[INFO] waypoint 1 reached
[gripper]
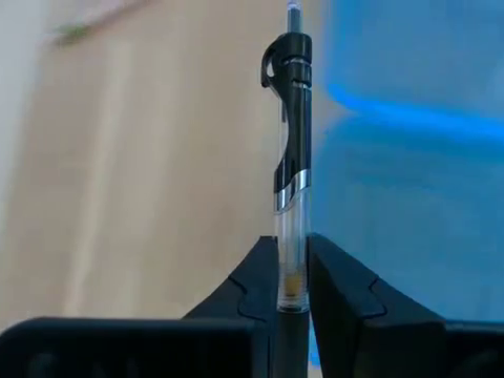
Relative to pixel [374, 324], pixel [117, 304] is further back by 0.148 metres.
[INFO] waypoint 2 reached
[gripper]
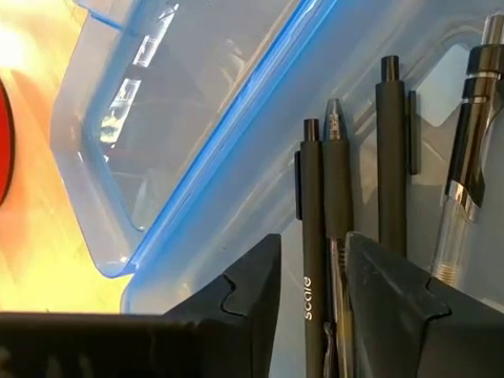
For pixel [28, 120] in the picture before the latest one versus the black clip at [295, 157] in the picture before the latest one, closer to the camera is the black clip at [295, 157] in the picture before the latest one.
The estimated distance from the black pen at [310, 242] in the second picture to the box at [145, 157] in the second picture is 0.118 metres.
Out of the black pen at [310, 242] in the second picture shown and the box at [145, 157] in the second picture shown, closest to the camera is the black pen.
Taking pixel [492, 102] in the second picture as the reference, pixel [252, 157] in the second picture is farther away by 0.063 metres.
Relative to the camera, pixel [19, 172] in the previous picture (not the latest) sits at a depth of 0.204 metres.
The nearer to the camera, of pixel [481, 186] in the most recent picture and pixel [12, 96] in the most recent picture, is pixel [481, 186] in the most recent picture.
